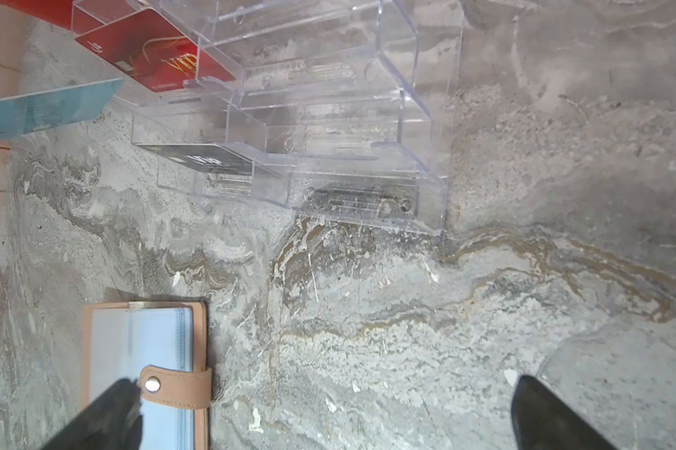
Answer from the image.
Q1. What's the lateral misalignment of the holder @ column 151, row 349 relative to the jaws? Report lengths in centimetres.
A1. 13.6cm to the left

Q2. Compute the distance along the gripper's forward axis from the finger tips to the holder @ column 151, row 349. Report lengths in centimetres.
A2. approximately 14.6cm

